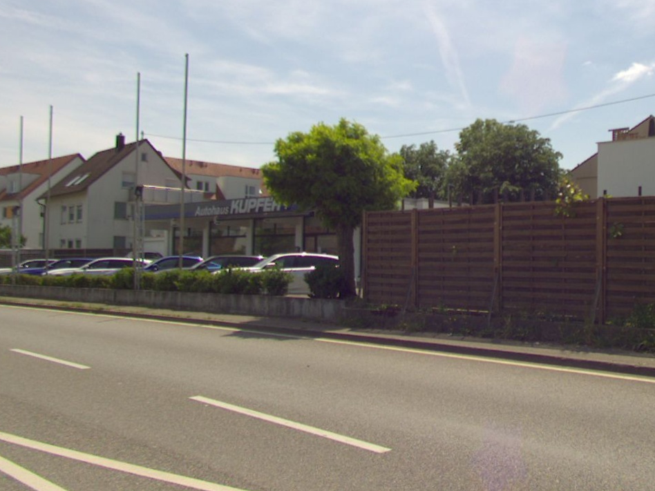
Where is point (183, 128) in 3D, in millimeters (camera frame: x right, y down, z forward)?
(-4096, -3348, 21035)

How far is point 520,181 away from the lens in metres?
51.0

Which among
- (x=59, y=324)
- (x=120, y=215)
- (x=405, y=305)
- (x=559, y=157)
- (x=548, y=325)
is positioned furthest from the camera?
(x=120, y=215)

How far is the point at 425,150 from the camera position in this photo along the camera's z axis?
200ft

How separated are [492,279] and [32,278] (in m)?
22.2

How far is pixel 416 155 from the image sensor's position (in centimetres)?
5983

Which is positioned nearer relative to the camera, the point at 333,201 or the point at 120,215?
the point at 333,201

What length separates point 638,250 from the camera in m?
9.29

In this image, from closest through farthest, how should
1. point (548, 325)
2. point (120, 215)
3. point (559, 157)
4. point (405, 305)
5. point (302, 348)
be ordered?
point (548, 325)
point (302, 348)
point (405, 305)
point (559, 157)
point (120, 215)

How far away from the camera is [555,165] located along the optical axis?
50177mm

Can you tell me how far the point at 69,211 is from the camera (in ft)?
208

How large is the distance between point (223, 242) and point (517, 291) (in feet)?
121

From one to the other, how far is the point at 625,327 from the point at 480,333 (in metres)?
2.43

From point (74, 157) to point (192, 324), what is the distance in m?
70.9

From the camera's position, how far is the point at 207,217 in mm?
36819

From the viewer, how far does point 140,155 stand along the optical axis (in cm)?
6264

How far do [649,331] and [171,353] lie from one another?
23.5ft

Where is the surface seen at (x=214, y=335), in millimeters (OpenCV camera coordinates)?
(-2091, 1675, 13628)

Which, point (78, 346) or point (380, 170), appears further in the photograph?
point (380, 170)

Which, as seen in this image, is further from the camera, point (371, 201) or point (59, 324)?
point (59, 324)

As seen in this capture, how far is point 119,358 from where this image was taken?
10.8m

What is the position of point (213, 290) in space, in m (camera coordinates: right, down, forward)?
(-2.80, 1.11, 18.17)

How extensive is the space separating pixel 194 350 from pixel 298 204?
17.9 ft
